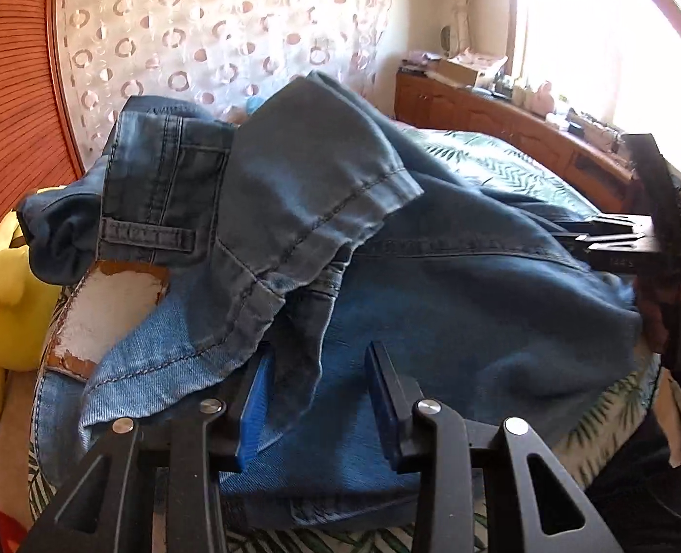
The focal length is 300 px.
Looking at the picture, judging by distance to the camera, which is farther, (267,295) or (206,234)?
(206,234)

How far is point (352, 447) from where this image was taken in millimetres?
99

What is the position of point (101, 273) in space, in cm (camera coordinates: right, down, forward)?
(-12.3, -0.2, 11.8)

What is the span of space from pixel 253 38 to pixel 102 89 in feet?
3.348

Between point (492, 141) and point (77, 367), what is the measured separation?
24.77 inches

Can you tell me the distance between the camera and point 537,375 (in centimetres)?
10.8

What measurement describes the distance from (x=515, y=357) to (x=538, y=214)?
198 mm

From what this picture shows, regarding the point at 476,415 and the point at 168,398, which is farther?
the point at 476,415

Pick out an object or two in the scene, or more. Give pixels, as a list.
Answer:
- yellow toy (7, 321)

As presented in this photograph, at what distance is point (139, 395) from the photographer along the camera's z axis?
0.073 metres

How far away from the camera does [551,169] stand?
109.3 centimetres

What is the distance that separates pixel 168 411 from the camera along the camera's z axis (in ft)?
0.247

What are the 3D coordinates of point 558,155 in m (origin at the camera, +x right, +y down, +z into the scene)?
(1.017, -0.552, 1.023)

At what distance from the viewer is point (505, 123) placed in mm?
1248

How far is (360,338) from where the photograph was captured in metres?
0.128

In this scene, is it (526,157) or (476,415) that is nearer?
(476,415)

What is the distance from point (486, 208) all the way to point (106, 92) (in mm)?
2137

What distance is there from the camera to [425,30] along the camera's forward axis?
1.638 metres
